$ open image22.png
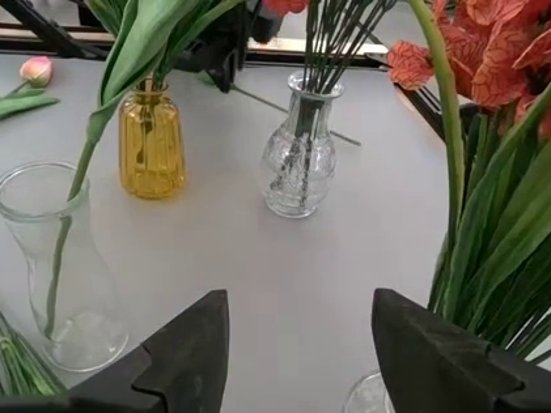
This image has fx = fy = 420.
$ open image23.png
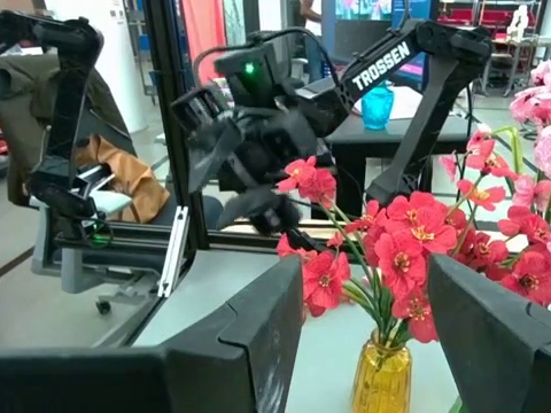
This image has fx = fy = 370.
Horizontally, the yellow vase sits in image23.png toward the right.
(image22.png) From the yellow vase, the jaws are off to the right as seen in the photo.
